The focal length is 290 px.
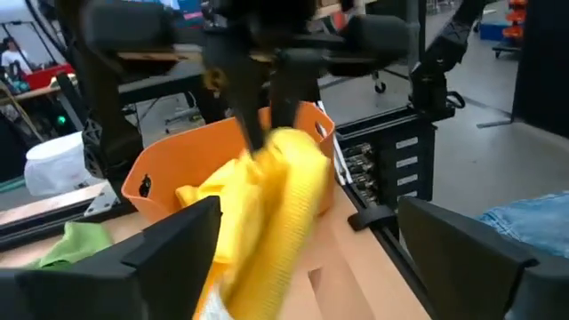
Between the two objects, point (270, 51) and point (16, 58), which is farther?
point (16, 58)

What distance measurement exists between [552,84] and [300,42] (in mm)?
2685

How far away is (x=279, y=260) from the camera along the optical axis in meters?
0.14

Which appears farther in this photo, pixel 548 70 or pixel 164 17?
pixel 548 70

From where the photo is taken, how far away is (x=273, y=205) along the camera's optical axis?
0.15 meters

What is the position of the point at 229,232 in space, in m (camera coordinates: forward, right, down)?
(0.142, -0.028, 0.034)

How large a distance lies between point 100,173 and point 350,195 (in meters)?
0.42

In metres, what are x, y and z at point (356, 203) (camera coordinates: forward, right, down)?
(0.419, 0.102, 0.058)

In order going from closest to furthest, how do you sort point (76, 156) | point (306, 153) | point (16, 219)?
point (306, 153), point (16, 219), point (76, 156)

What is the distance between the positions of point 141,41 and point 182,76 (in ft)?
2.79

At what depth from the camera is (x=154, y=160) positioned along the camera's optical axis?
0.45m

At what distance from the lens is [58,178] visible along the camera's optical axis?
6.419ft

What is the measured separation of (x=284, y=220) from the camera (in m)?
0.15

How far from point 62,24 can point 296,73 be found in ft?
1.06

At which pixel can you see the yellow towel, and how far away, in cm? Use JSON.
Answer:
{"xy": [266, 196], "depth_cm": 15.7}

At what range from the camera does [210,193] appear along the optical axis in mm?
442

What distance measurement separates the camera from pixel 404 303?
27.2cm

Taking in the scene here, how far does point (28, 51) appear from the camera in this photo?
148.28 inches
